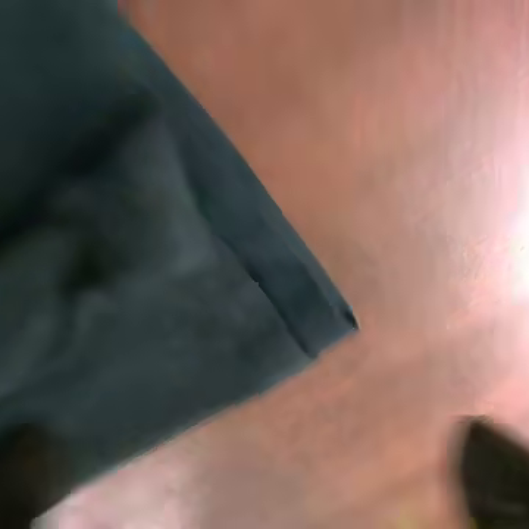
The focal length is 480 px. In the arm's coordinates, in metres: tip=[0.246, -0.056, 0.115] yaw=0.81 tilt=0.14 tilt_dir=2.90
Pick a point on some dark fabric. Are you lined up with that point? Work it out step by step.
Dark fabric: at (58, 278)
Going straight down, the gripper lands at: (276, 255)
Offset right in the image ≈ -0.104 m
Offset up in the image ≈ -0.014 m
Image right, in the arm's axes = (cos(yaw), sin(yaw)) = (cos(0.81), sin(0.81)) = (0.689, 0.724)
Image up, in the arm's axes = (-sin(yaw), cos(yaw)) = (-0.724, 0.689)
Move = offset right × image right + offset up × image up = -0.104 × (0.689, 0.724) + (-0.014) × (-0.724, 0.689) = (-0.062, -0.085) m
New position = tip + move = (0.246, -0.056) + (-0.062, -0.085) = (0.184, -0.141) m
Distance to move = √((-0.062)² + (-0.085)²) = 0.105 m
Lined up (within 0.02 m)? 0.105 ≥ 0.02, so no
